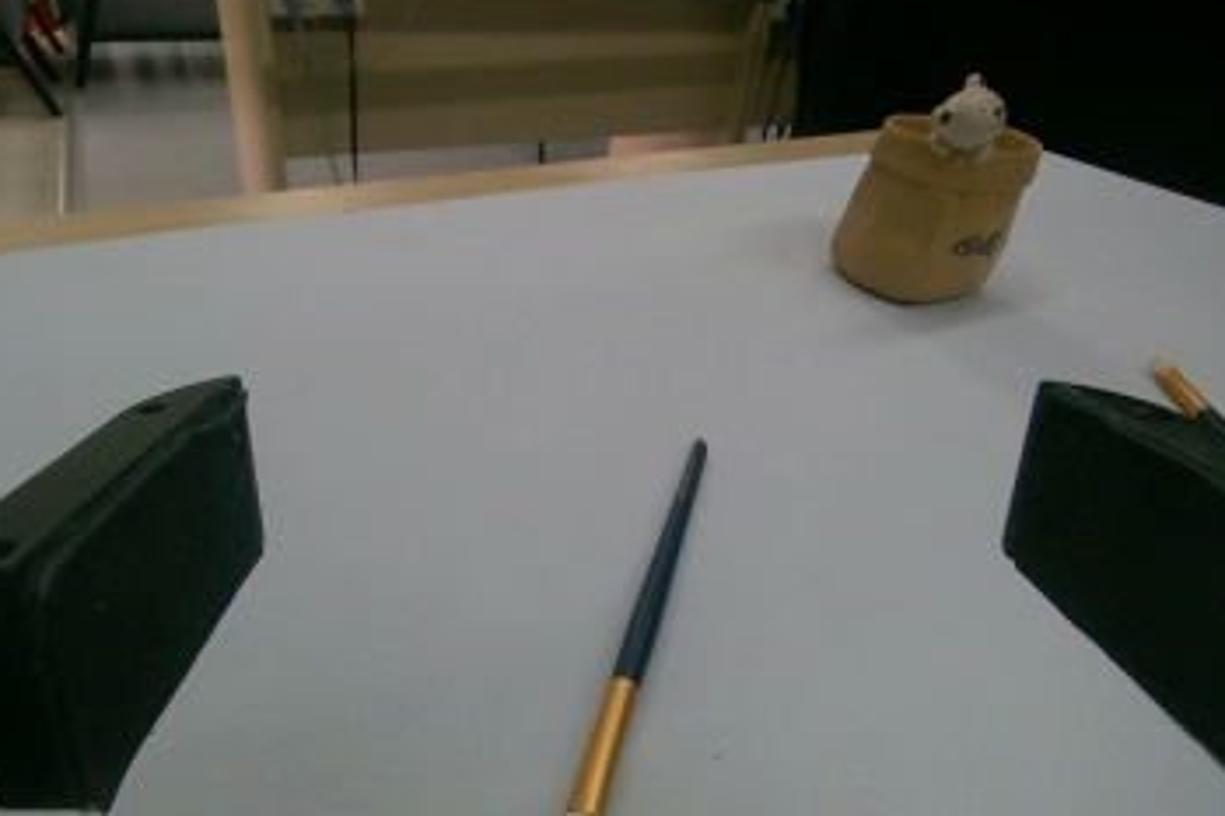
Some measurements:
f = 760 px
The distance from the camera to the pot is 36 cm.
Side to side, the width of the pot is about 7 cm.
